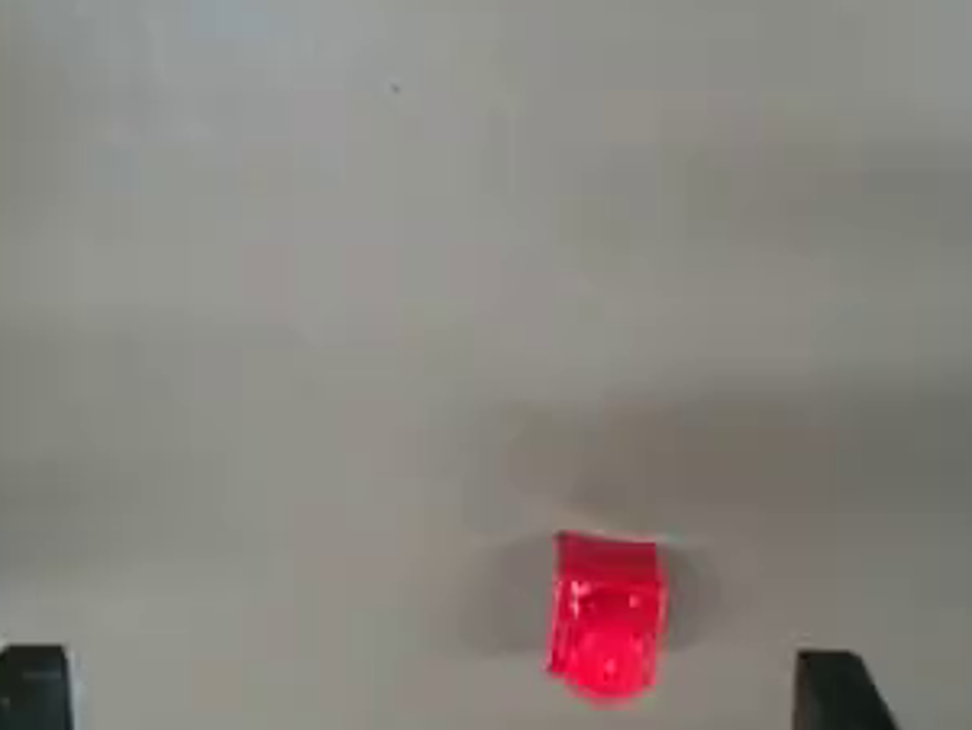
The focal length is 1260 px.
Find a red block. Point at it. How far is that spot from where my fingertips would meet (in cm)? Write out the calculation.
Where the fingertips would meet: at (439, 670), depth ≈ 15.6 cm
Red block: at (611, 583), depth ≈ 36.1 cm
Ahead = object depth - fingertip depth = 36.1 - 15.6 = 20.5 cm
Right of the fingertips ≈ 3.9 cm
Down from the fingertips ≈ 4.1 cm
Straight-line distance = √(ahead² + right² + down²) = √(20.5² + 3.9² + 4.1²) = 21.3 cm
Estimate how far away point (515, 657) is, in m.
0.393
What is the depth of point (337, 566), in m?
0.391
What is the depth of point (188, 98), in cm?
37.5
